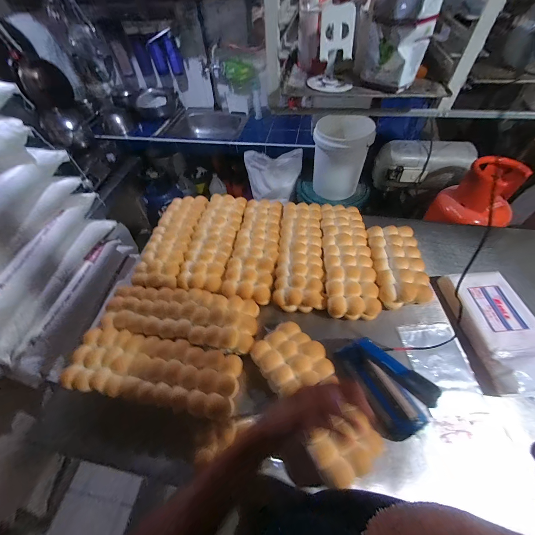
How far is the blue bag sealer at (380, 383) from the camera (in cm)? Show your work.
Opposite edges: (358, 338), (422, 429)
Physical size ≈ 23.1 cm
Size in pixels = √((422 - 358)² + (429 - 338)²) = 111 px
Focal length ≈ 240 px
Distance from the camera = focal length · physical size / size in pixels = 240 · 23.1 / 111 = 49.9 cm
